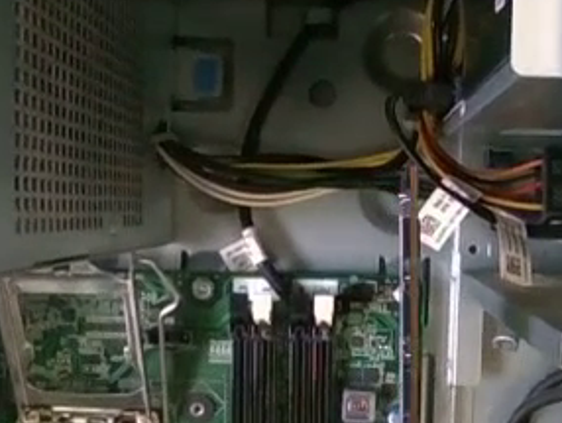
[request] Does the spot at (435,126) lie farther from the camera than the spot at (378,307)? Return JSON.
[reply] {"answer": false}
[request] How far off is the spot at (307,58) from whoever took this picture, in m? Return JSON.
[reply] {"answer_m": 0.286}
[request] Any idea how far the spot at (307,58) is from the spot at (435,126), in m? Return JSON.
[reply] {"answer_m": 0.071}
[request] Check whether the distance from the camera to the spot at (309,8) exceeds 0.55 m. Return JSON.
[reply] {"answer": false}
